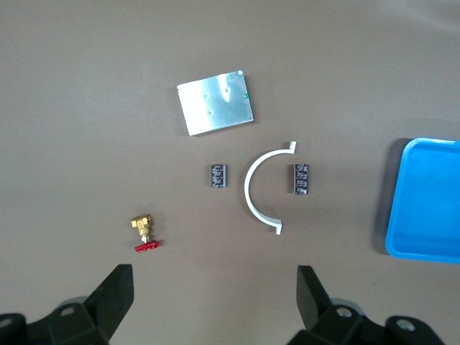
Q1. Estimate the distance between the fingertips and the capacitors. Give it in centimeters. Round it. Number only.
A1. 41

